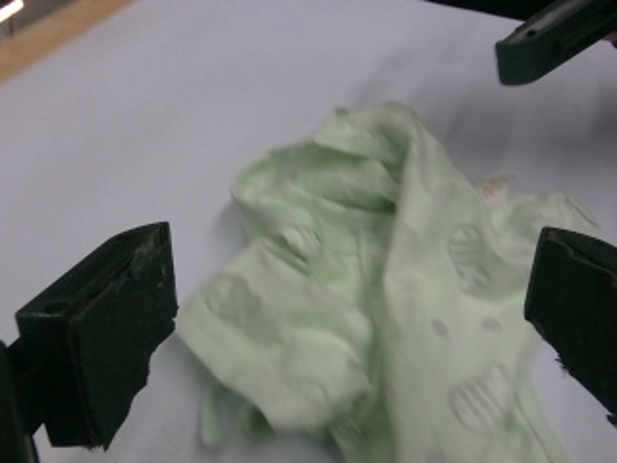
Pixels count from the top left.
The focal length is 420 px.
Prompt: the depth at the spot at <278, 373>? Tell me briefly.
Response: Approximately 18.4 cm.

Prompt: Is the spot at <521, 371> nearer the camera than the spot at <2, 226> is?
Response: yep

Prompt: distance camera the spot at <577, 400>
Answer in a sentence.
Response: The depth is 19.1 cm.

Prompt: distance camera the spot at <301, 207>
Tell me briefly.
Response: 23.9 cm.

Prompt: Who is nearer to the camera, the spot at <29, 375> or the spot at <22, 107>? Answer in a sentence.
Response: I'd say the spot at <29, 375>.

Prompt: What's the length of the vector from the spot at <278, 373> to the spot at <577, 400>? Tell me briefly.
Response: Just about 13.9 cm.

